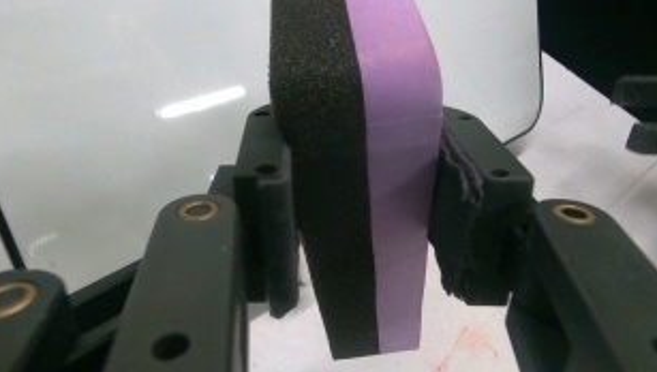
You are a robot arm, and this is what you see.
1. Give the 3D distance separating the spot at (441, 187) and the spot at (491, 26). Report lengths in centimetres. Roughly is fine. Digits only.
29
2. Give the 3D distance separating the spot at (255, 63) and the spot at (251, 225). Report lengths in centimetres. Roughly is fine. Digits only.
15
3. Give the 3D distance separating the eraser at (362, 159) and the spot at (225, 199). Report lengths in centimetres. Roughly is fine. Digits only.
3
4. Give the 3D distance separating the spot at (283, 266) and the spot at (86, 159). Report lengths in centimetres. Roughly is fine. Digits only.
13
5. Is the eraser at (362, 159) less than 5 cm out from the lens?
no
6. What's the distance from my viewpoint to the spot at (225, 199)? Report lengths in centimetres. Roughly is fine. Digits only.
8
